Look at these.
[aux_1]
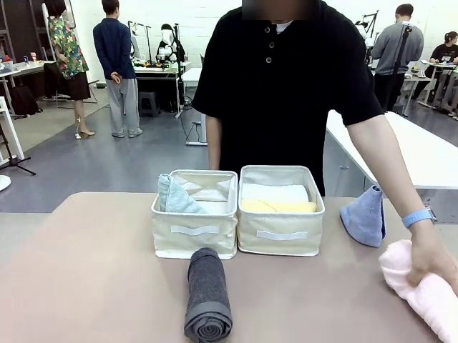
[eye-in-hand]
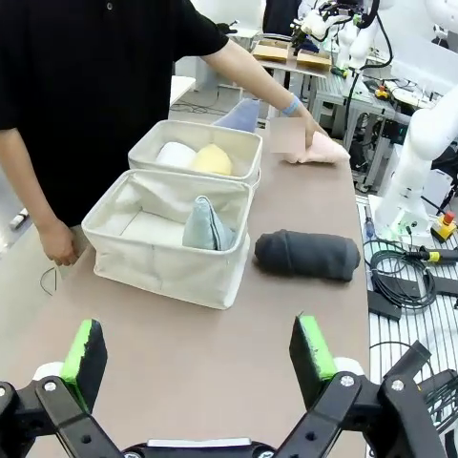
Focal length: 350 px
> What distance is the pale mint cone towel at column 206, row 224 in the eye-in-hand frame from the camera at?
Roughly 530 millimetres.
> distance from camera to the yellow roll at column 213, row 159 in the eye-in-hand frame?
866 millimetres or so.
